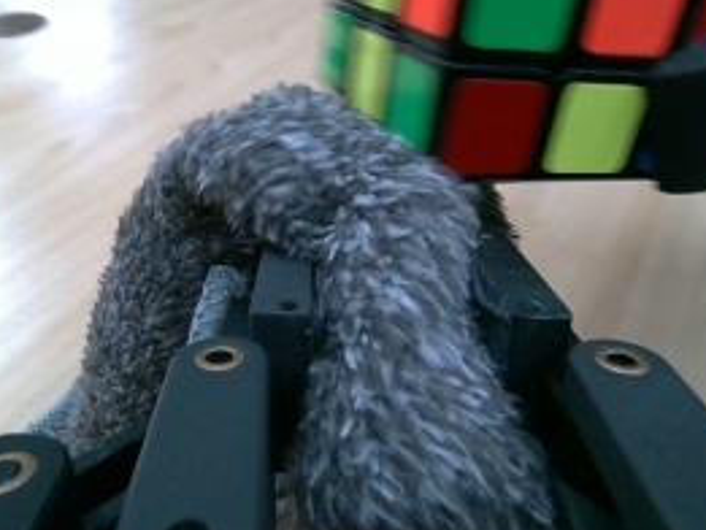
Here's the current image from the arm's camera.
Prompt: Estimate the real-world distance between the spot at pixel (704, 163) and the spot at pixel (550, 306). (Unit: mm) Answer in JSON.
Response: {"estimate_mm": 40}

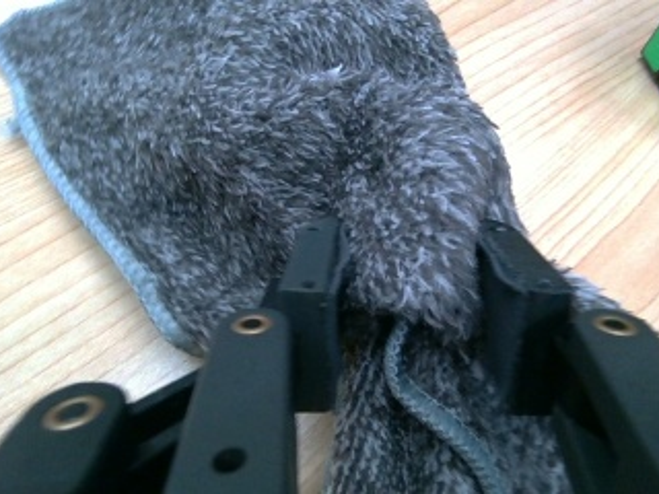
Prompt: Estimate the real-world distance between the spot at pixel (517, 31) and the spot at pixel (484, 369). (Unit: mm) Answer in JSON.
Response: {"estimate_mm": 168}

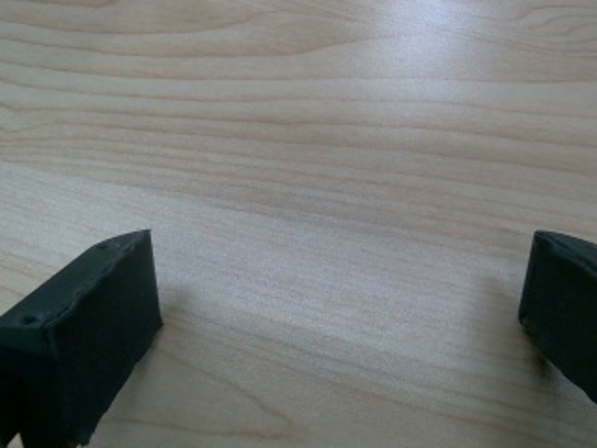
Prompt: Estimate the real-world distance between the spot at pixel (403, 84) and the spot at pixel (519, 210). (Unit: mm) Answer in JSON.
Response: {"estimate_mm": 54}

